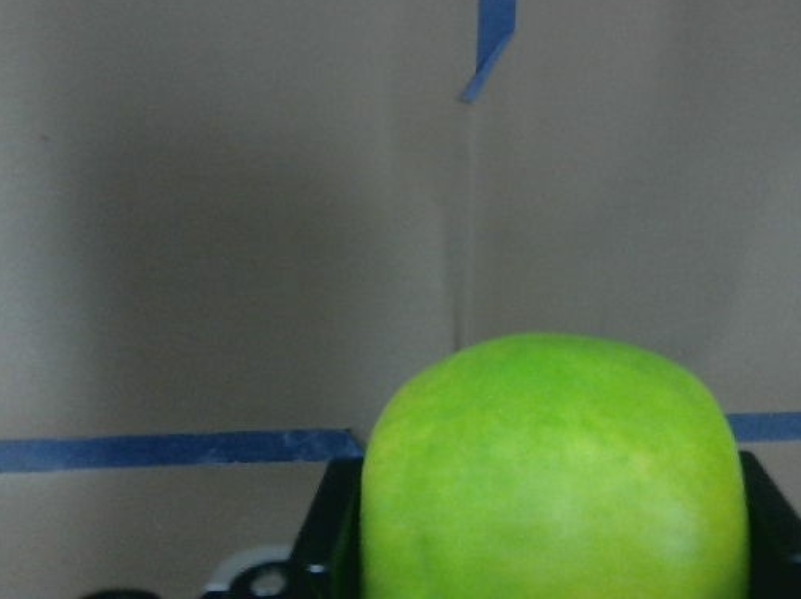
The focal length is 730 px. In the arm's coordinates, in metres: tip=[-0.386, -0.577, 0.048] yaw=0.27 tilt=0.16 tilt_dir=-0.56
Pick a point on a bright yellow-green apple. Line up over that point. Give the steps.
Bright yellow-green apple: pixel (544, 465)
Spot straight below the gripper: (536, 484)
Error right in the image: about -0.003 m
Error up in the image: about 0.019 m
Image right, in the arm's axes = (cos(yaw), sin(yaw)) = (cos(0.27), sin(0.27)) = (0.964, 0.267)
Image up, in the arm's axes = (-sin(yaw), cos(yaw)) = (-0.267, 0.964)
Move = error right * image right + error up * image up = -0.003 * (0.964, 0.267) + 0.019 * (-0.267, 0.964) = (-0.008, 0.018) m
New position = tip + move = (-0.386, -0.577) + (-0.008, 0.018) = (-0.394, -0.559) m
Length of the move = sqrt((-0.008)^2 + 0.018^2) = 0.01970 m
Lined up before moving (within 0.02 m)? 0.01970 < 0.02, so yes
